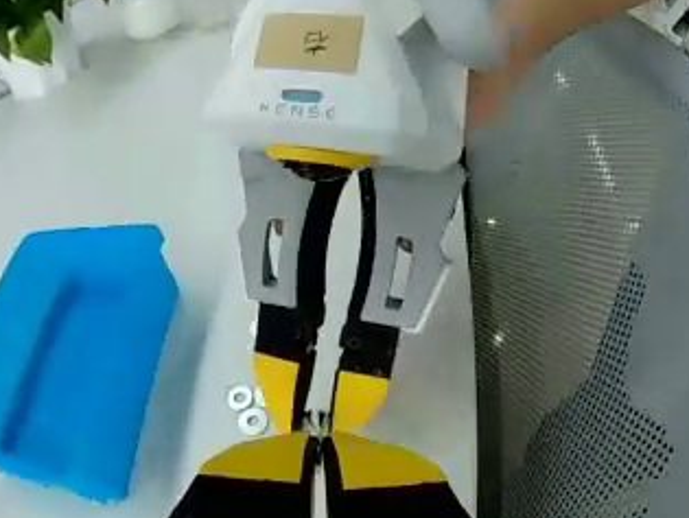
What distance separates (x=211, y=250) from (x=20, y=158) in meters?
0.354

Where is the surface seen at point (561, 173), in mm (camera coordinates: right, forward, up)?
(141, 271, 52)

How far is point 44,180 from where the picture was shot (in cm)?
42.2

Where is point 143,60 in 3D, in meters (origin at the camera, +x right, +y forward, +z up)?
(-0.306, 0.605, 0.298)

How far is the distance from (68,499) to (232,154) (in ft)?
1.042

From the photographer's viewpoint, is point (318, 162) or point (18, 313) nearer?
point (318, 162)

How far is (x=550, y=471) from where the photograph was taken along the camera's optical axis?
0.212m

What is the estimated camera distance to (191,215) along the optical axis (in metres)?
0.358

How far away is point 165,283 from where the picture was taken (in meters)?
0.282

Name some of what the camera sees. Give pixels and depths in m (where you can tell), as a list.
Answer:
- grey mesh chair (648, 363)
- washers (250, 403): 0.247 m

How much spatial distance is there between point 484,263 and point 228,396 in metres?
0.189

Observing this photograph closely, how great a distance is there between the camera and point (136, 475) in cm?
21.9

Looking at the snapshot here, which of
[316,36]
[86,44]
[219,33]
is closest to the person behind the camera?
[316,36]

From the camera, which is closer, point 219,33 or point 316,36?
point 316,36

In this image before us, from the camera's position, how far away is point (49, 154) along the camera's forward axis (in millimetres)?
458

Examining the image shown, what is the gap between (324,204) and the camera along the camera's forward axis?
18.2 cm

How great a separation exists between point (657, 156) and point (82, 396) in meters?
0.367

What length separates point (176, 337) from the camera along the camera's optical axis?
0.281 meters
